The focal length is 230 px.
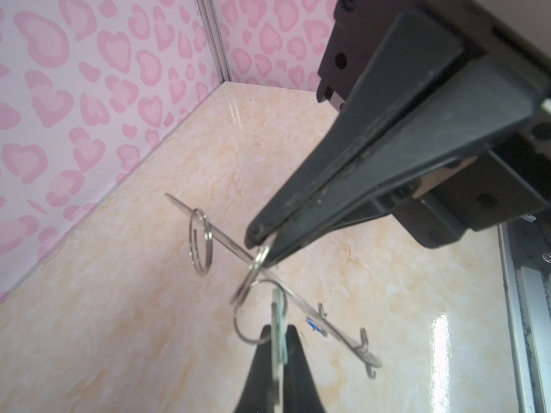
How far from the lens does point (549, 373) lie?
0.833 ft

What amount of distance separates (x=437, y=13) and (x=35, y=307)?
1.876 feet

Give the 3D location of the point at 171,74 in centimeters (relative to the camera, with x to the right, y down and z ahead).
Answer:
(-27.6, -32.8, 61.9)

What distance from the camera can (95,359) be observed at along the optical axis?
1.058 feet

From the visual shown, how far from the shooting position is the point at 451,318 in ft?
0.970

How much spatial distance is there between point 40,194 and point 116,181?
0.136m

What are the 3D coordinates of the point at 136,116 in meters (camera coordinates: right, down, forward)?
(-0.333, -0.202, 0.562)

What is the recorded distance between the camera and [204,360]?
305 millimetres

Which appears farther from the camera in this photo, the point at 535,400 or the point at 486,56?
the point at 535,400

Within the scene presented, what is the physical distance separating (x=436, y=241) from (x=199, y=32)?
798 mm

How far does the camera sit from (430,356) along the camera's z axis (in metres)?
0.276

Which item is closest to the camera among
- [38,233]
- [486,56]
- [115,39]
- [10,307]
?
[486,56]

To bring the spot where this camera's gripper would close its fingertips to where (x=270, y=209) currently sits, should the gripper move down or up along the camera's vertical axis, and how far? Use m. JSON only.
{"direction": "up", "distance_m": 0.049}

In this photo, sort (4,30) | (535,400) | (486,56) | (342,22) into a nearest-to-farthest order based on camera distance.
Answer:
1. (486,56)
2. (342,22)
3. (535,400)
4. (4,30)

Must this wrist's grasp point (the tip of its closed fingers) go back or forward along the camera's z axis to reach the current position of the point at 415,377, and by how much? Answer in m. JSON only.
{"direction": "forward", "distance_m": 0.171}

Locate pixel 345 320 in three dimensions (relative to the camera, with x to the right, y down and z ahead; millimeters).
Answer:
(94, 144, 310)

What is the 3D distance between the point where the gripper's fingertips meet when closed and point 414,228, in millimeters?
78

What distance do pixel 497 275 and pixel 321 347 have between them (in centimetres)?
26.3

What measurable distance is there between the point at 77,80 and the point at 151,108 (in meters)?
0.159

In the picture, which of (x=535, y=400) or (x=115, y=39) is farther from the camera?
(x=115, y=39)

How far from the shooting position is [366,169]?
0.060m

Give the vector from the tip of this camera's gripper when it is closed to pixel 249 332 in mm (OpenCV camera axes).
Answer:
(-37, 110, 221)

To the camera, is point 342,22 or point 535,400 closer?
point 342,22

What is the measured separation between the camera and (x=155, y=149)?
23.61 inches

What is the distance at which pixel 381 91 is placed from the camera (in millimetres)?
64

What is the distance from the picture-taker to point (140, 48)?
1.739ft

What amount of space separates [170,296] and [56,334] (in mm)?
171
